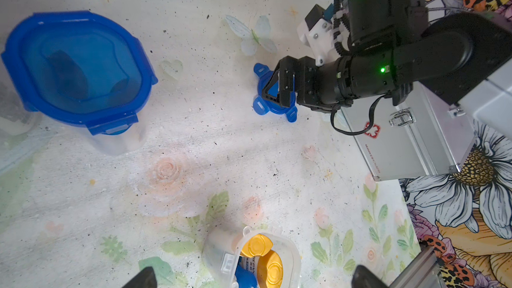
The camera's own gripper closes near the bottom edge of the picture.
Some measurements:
Where along the depth axis is the blue lid at (78, 65), counting from the camera?
Answer: ~14.7 cm
left or right of the gripper, the blue lid at (78, 65)?
Answer: Left
